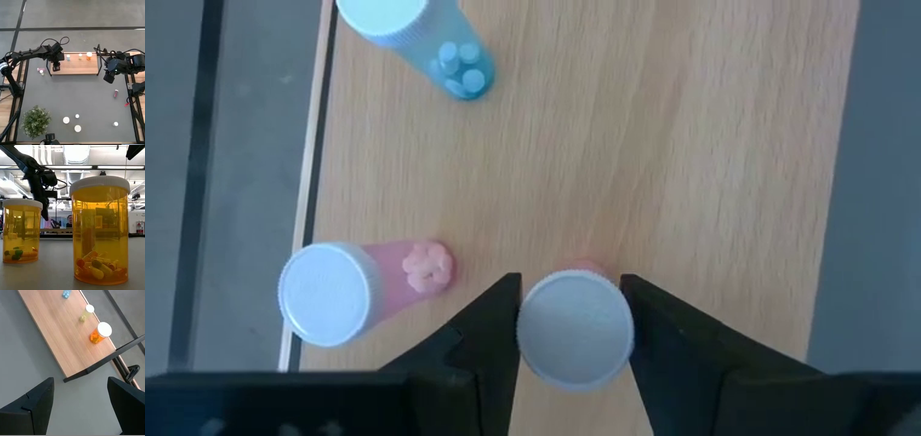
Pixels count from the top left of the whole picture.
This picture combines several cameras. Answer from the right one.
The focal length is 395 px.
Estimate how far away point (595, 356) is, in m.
0.086
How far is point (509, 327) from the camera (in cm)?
8.2
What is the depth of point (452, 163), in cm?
15.4
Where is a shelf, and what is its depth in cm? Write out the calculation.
Pixel: (692, 144)
Edges: (309, 184), (830, 184)
Span in pixels = 830 − 309 = 521 px
Physical span ≈ 20.2 cm
Depth = focal length × physical span / span in pixels = 395 × 20.2 / 521 = 15.3 cm
